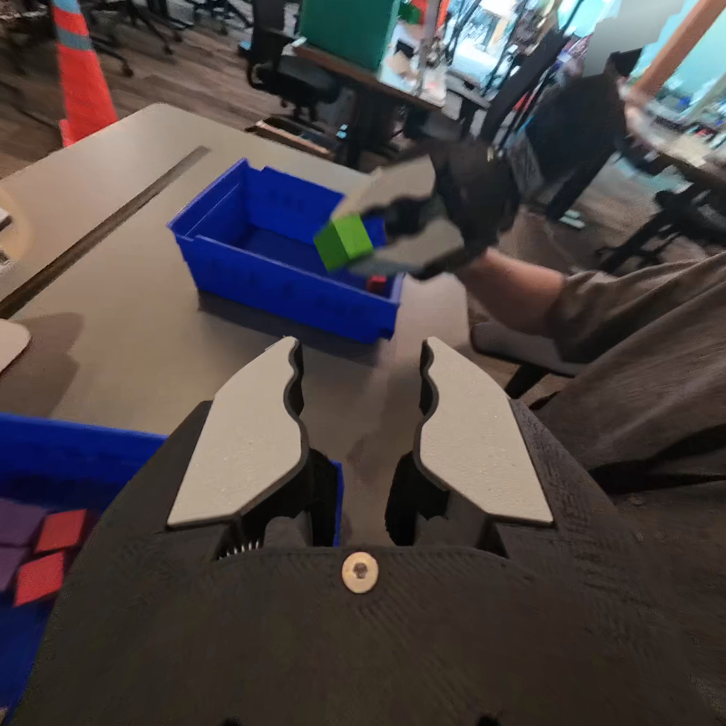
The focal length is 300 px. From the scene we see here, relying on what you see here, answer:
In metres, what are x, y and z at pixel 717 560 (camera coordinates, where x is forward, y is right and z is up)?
(0.219, 0.255, -0.142)

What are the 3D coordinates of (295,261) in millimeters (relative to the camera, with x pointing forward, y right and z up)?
(517, -115, 173)

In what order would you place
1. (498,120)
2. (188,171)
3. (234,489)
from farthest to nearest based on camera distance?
1. (498,120)
2. (188,171)
3. (234,489)

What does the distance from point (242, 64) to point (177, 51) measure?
56.6cm

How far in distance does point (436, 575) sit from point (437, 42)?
9.530 feet

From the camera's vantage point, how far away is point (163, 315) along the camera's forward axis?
39.5cm

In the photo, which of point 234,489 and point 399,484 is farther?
point 399,484

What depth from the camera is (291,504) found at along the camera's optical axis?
0.071m

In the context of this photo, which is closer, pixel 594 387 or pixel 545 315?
pixel 594 387

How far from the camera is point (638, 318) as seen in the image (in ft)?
1.174

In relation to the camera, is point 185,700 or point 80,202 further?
point 80,202

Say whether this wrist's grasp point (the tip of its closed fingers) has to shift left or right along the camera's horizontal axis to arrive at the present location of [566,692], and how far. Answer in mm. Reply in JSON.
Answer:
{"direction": "right", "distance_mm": 26}

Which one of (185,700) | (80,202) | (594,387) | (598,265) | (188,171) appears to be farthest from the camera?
(598,265)

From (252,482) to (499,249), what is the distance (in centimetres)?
257.3

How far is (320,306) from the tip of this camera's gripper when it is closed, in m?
0.275

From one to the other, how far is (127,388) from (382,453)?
293 mm

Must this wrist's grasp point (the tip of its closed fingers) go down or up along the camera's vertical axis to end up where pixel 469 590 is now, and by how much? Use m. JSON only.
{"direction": "down", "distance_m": 0.045}

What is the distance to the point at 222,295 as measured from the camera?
0.430m

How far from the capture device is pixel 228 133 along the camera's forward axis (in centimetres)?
70.8

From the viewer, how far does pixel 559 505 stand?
6.3 cm

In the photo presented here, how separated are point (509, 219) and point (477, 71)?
5.540m

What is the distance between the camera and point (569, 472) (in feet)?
0.228

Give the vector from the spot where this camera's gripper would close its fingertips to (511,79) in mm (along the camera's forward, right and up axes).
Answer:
(1520, 809, 1540)

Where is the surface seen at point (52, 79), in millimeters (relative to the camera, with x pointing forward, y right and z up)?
(1968, -2005, 1829)

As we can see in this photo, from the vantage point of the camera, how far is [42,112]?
1.748 m

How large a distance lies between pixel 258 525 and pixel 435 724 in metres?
0.043

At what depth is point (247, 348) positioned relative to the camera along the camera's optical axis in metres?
0.400
